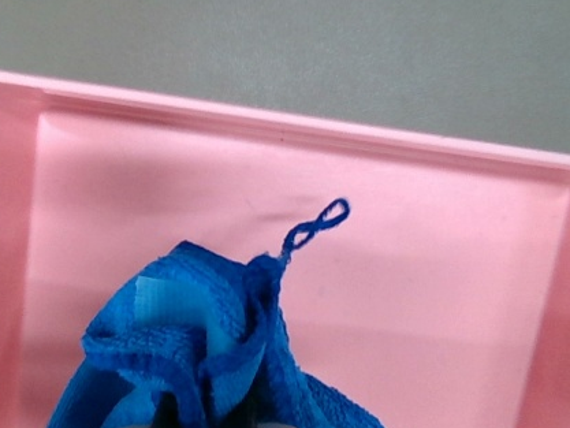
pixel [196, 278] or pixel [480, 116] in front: pixel [196, 278]
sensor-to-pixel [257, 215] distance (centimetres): 28.7
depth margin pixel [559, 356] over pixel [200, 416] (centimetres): 16.7
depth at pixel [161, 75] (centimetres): 27.3
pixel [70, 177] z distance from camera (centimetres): 27.8
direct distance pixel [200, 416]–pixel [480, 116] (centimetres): 22.7
